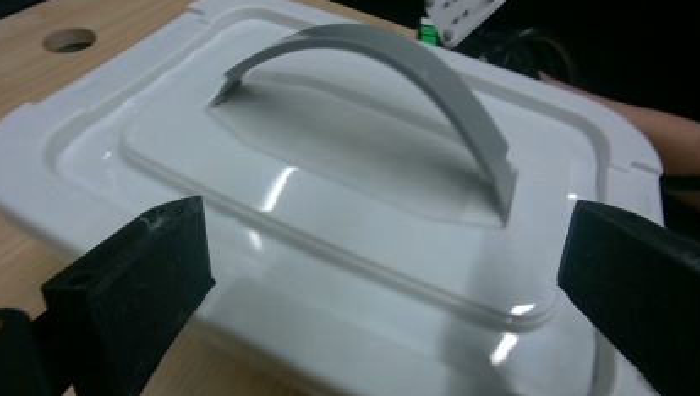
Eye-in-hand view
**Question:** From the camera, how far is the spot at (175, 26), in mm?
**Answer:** 189 mm

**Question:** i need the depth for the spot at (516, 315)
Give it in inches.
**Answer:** 4.5 in

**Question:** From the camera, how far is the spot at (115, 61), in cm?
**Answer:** 16.5 cm

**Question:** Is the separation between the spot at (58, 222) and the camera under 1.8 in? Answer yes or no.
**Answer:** no

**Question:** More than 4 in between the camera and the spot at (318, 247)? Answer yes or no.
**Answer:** yes

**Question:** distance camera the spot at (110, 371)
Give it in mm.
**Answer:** 57 mm

